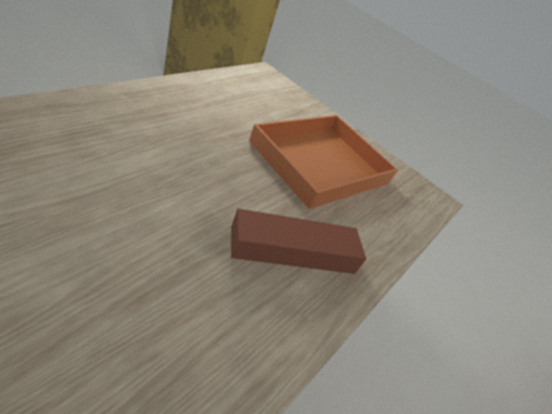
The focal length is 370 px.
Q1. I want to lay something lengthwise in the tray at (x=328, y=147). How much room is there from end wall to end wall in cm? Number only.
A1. 27.8

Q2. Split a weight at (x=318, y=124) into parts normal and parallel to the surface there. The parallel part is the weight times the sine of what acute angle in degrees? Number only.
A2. 89

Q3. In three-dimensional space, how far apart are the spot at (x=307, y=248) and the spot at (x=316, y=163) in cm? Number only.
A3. 33.5

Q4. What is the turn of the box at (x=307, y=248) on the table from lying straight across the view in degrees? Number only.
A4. 5

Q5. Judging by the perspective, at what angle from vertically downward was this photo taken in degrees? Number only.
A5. 49

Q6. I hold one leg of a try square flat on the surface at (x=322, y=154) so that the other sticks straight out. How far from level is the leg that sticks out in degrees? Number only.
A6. 90

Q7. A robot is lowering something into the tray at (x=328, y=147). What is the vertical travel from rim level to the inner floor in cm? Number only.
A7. 4.3

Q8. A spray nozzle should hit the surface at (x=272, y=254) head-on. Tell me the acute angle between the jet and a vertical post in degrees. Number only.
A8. 90

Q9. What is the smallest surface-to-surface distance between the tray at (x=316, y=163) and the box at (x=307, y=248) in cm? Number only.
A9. 8.2

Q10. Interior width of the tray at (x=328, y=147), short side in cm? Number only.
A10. 23.0

